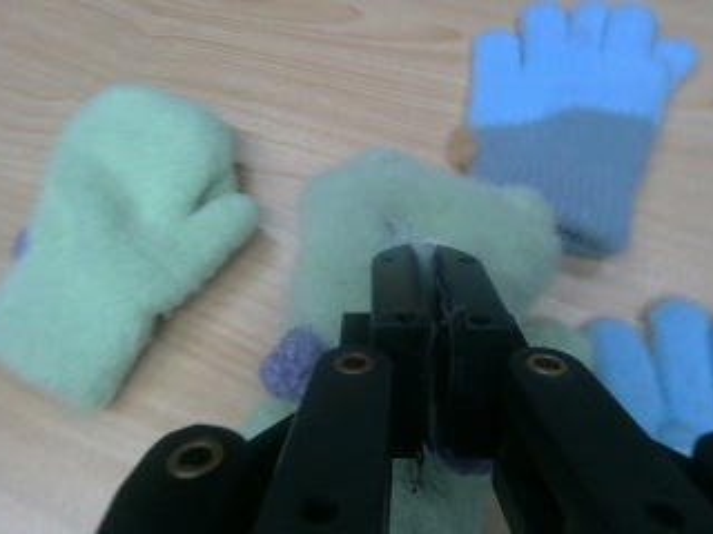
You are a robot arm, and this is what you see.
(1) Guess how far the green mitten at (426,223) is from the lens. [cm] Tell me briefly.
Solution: Along the camera's viewing axis, the green mitten at (426,223) is 12.6 cm out.
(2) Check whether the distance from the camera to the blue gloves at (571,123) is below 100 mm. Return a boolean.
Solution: False
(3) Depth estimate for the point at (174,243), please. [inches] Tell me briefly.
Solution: The distance from the camera to the point at (174,243) is 6.5 in.
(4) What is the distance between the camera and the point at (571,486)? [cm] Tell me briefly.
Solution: The depth of the point at (571,486) is 5.2 cm.
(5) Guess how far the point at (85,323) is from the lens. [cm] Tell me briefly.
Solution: The distance from the camera to the point at (85,323) is 15.4 cm.
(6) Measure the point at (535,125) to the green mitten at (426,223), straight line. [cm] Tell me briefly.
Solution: The straight-line distance between the point at (535,125) and the green mitten at (426,223) is 8.4 cm.
